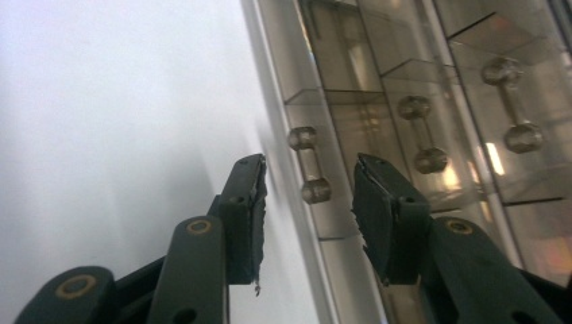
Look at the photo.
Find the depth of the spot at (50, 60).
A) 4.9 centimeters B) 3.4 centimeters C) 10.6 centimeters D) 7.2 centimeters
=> C)
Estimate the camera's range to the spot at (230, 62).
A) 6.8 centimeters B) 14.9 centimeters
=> B)
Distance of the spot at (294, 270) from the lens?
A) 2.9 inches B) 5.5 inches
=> B)
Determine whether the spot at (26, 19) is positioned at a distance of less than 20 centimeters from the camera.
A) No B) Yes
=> B)
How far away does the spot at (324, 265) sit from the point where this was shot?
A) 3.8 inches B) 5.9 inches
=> B)
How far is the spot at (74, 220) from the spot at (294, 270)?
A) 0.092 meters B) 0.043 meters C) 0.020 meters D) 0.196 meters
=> A)
